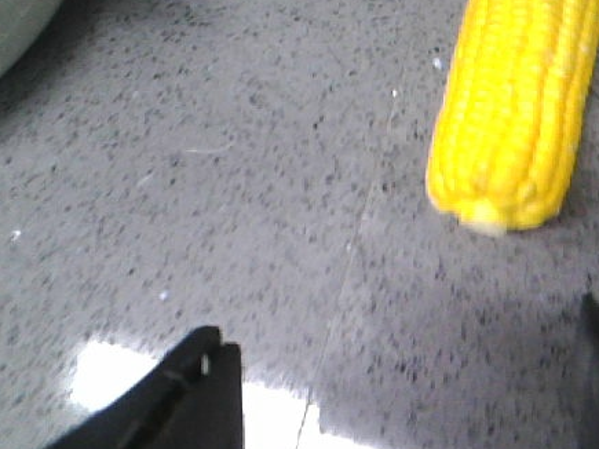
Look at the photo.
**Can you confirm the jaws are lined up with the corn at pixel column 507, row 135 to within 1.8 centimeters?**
no

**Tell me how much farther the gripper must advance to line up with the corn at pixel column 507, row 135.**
11.0 centimeters

